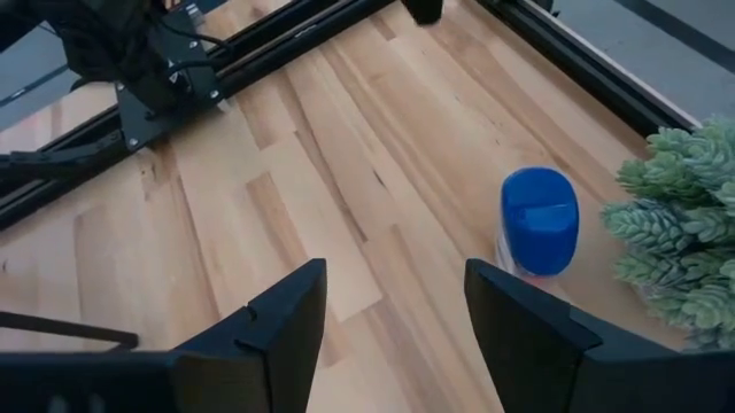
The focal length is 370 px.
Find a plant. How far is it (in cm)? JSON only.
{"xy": [678, 218], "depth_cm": 18.4}
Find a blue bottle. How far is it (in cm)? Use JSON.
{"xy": [538, 224], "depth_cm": 20.6}
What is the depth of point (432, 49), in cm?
40.4
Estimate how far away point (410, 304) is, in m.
0.29
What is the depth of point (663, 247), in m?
0.18
